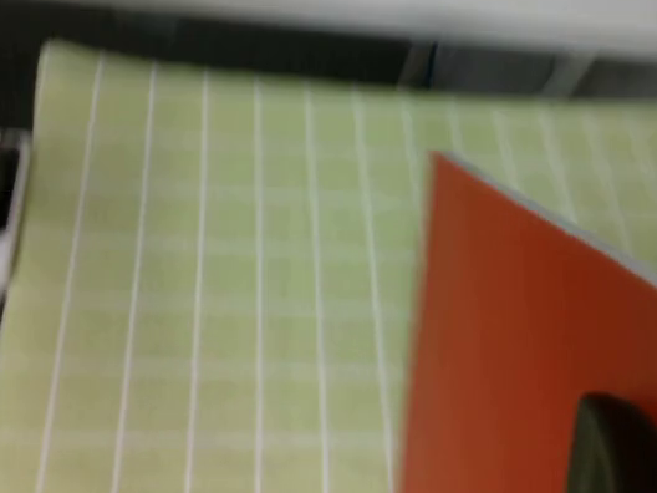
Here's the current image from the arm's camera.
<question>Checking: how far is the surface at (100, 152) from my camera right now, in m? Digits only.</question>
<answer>0.578</answer>
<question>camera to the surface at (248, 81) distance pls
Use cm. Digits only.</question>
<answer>63.1</answer>
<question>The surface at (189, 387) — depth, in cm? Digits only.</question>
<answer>50.2</answer>
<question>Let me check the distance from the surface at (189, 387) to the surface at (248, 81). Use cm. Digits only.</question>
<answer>26.8</answer>
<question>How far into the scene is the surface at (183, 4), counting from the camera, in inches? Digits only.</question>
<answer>26.8</answer>
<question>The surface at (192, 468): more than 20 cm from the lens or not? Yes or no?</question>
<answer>Yes</answer>
